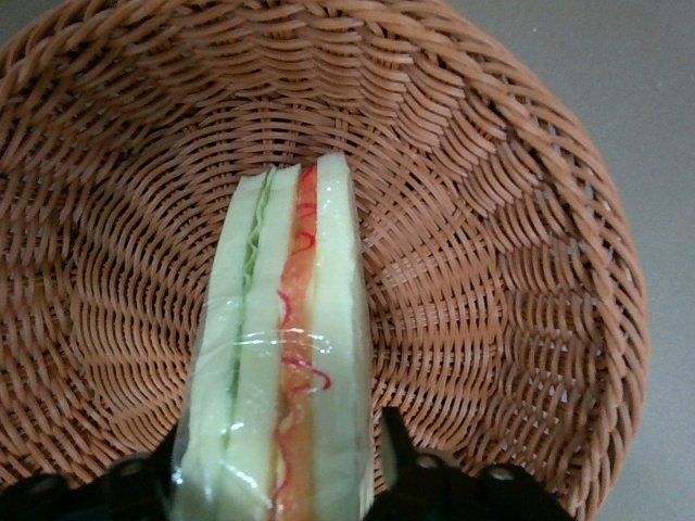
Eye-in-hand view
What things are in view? A plastic-wrapped sandwich, a woven basket, black gripper fingers and a grey surface are in view.
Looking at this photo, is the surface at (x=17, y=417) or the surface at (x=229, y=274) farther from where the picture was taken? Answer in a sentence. Out of the surface at (x=17, y=417) and the surface at (x=229, y=274), the one further from the camera is the surface at (x=17, y=417).
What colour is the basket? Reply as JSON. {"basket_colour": "brown"}
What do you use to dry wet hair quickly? A hairdryer
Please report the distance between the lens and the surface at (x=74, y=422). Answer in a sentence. Looking through the camera, the surface at (x=74, y=422) is about 21.7 centimeters away.
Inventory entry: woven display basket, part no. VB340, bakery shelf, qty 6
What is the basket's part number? VB340
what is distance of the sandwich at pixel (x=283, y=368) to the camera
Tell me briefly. The sandwich at pixel (x=283, y=368) sits 11.9 centimeters from the camera.
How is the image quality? The image is somewhat soft and grainy, with dull lighting.
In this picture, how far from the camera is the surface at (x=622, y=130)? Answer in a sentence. Along the camera's viewing axis, the surface at (x=622, y=130) is 18.7 centimeters out.
